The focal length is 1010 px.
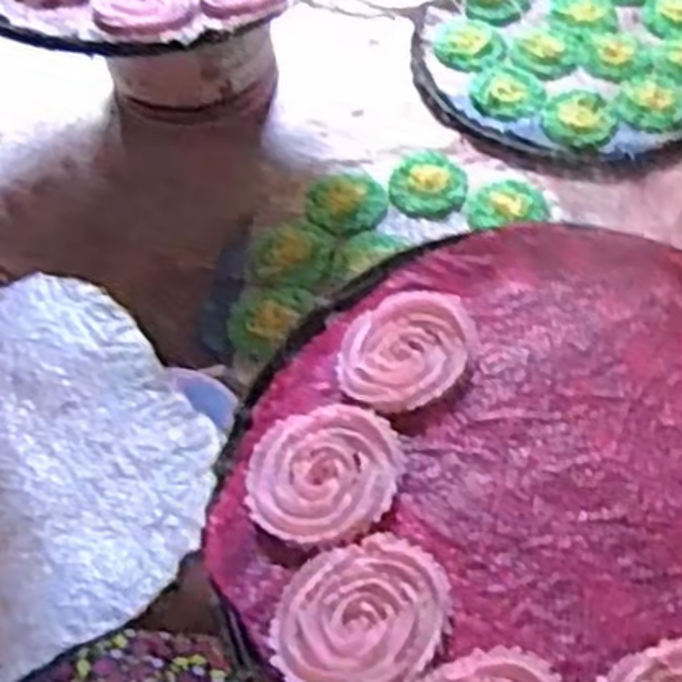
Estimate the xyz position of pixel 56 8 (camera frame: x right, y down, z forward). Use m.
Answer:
(-0.242, -0.290, 0.952)

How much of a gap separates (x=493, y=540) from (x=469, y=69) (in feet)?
2.431

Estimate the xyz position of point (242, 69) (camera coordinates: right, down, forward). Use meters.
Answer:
(-0.099, -0.287, 1.113)

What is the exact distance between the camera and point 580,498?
0.526 m

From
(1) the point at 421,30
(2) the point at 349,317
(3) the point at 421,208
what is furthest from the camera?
(1) the point at 421,30

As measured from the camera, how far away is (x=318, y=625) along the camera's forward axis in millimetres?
494

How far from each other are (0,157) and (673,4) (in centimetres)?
77.1

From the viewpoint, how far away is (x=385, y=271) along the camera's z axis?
0.639 metres

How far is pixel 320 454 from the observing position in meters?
0.556

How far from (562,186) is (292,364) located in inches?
20.54

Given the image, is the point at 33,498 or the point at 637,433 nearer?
the point at 637,433

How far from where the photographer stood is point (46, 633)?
634 millimetres

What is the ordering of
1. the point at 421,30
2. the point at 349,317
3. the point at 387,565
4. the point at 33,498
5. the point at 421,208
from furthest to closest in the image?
1. the point at 421,30
2. the point at 421,208
3. the point at 33,498
4. the point at 349,317
5. the point at 387,565

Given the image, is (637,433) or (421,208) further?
(421,208)

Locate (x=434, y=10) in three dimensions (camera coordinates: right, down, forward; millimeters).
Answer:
(111, -380, 1175)

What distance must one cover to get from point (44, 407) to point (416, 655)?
0.386 m

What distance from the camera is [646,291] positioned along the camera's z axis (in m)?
0.604

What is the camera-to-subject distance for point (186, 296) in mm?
976

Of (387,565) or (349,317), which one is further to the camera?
(349,317)

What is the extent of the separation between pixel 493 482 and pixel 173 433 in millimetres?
298

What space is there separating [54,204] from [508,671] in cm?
78.1

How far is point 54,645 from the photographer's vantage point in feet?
2.061

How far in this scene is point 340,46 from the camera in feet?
3.911
